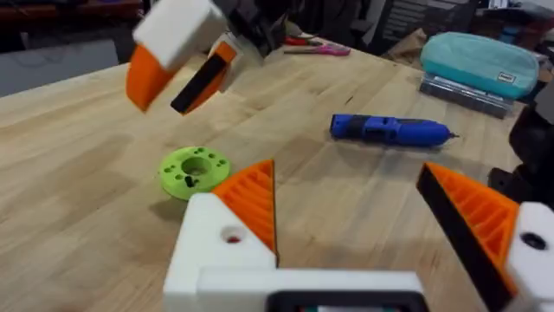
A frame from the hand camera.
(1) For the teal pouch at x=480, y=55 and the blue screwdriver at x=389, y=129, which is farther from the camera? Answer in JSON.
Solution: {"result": "teal pouch"}
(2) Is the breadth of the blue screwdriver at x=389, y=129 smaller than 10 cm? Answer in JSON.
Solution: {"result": true}
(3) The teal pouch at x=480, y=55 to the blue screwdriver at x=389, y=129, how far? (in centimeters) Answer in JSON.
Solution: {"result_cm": 37.4}
